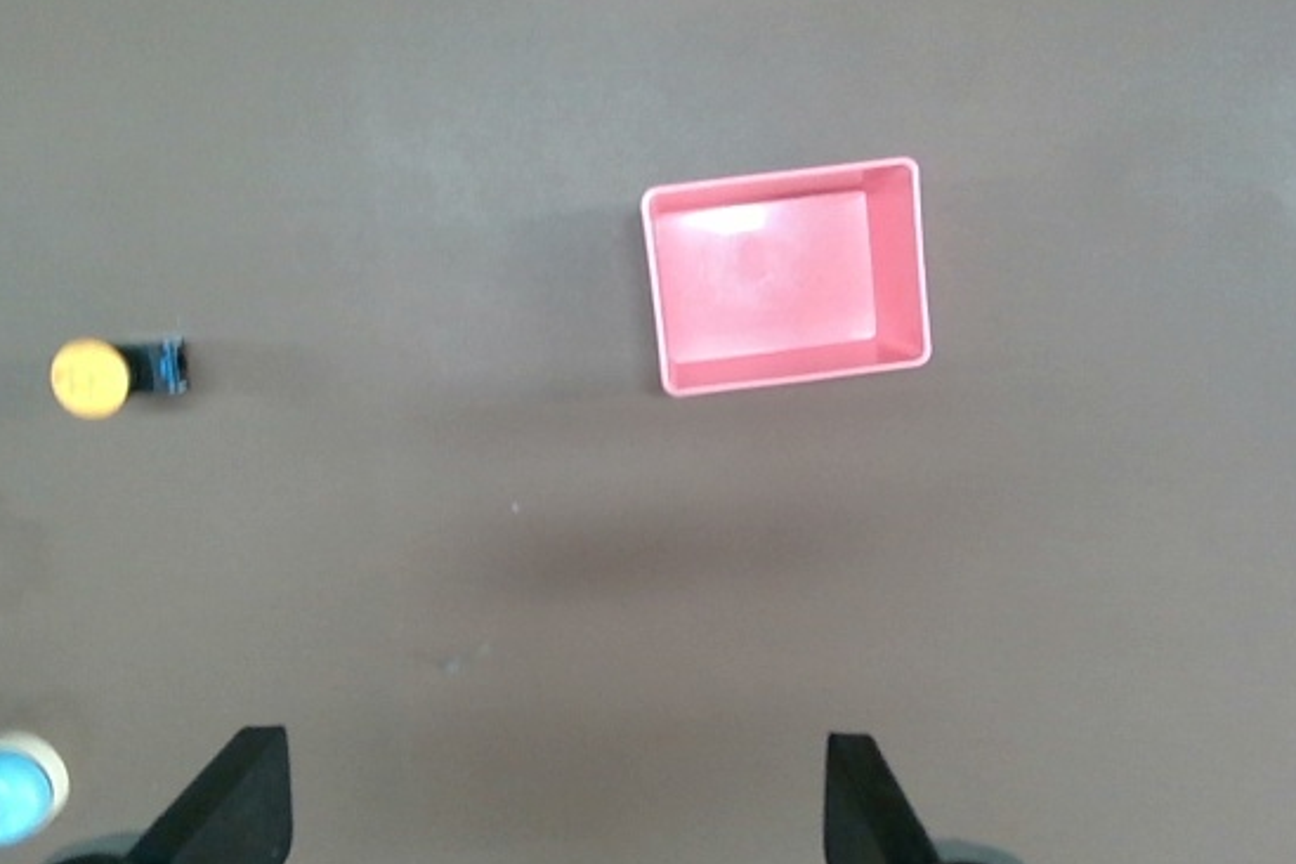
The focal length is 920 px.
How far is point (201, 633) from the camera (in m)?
0.568
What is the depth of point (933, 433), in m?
0.559
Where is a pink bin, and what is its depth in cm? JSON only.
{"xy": [787, 272], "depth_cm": 53.9}
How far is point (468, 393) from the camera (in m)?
0.548
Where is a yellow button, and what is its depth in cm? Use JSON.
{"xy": [88, 374], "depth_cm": 47.1}
